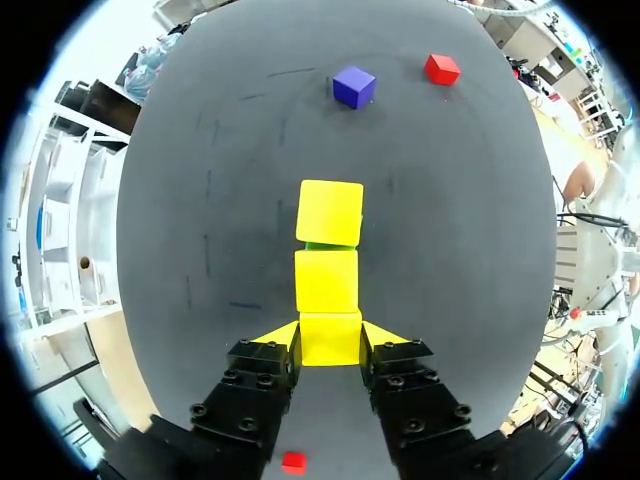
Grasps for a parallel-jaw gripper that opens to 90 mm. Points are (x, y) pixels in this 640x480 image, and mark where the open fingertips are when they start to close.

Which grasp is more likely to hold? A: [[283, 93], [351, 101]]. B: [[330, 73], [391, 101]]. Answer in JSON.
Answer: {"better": "B", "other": "finger_hits_object"}

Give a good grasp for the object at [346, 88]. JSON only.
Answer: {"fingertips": [[317, 91], [387, 103]]}

